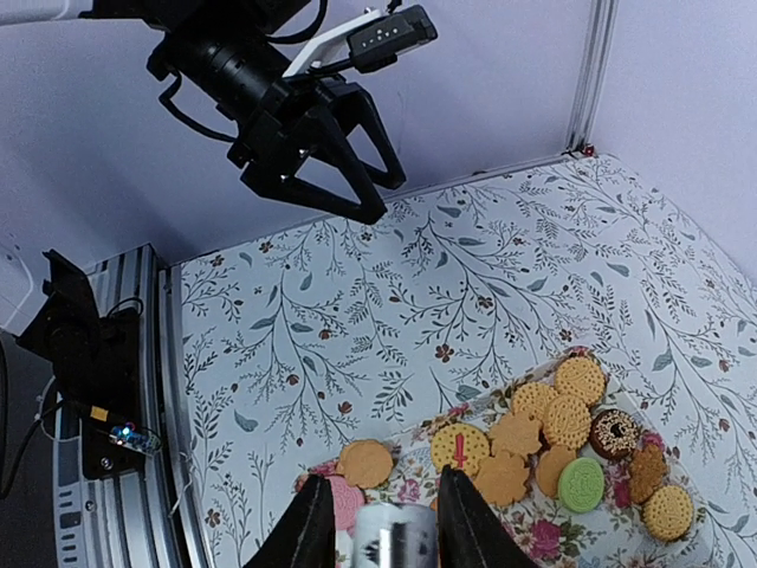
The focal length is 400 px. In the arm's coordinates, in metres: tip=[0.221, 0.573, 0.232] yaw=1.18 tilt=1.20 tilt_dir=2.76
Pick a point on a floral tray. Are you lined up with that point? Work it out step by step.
Floral tray: at (608, 537)
Going straight down, the gripper lands at: (401, 555)
Gap right in the picture ≈ 0.164 m
Gap up in the picture ≈ -0.012 m, after correcting for the viewing angle (in raw pixels, the point is above the landing spot)
Picture right, in the arm's axes = (cos(yaw), sin(yaw)) = (cos(1.18), sin(1.18)) = (0.381, 0.925)
Picture up, in the arm's axes = (-sin(yaw), cos(yaw)) = (-0.925, 0.381)
Move = gap right × picture right + gap up × picture up = 0.164 × (0.381, 0.925) + (-0.012) × (-0.925, 0.381) = (0.074, 0.147) m
New position = tip + move = (0.221, 0.573) + (0.074, 0.147) = (0.295, 0.720) m
Distance to move = √(0.074² + 0.147²) = 0.165 m
Lined up (within 0.02 m)? 0.165 ≥ 0.02, so no
